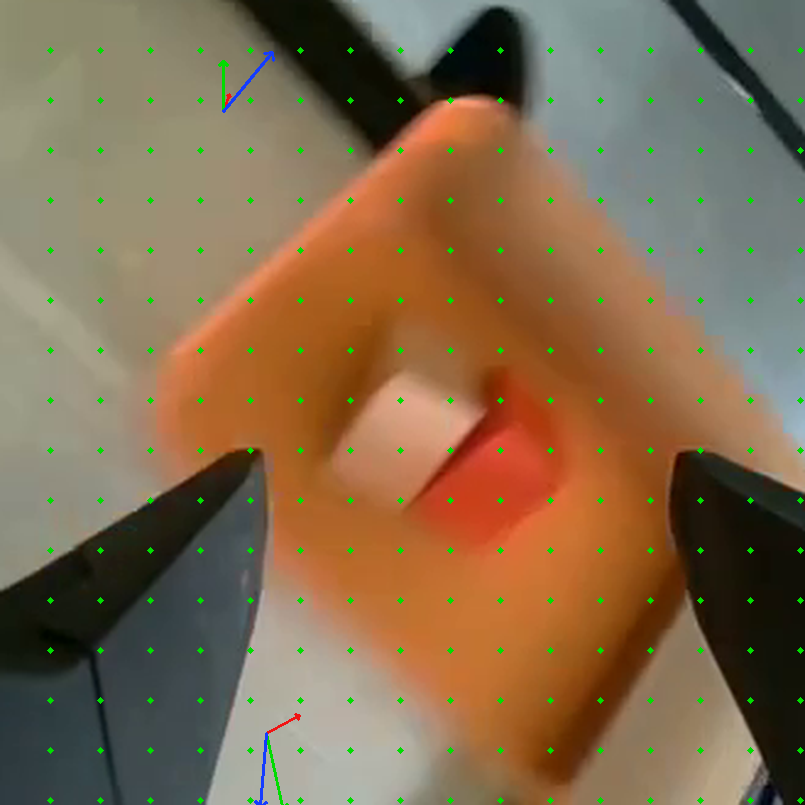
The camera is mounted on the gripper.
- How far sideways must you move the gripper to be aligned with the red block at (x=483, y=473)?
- Right: 2.0 cm.
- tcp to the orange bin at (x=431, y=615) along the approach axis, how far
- 11.2 cm.
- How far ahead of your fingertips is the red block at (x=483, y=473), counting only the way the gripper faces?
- 12.6 cm.
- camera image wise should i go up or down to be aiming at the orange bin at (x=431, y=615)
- Down.
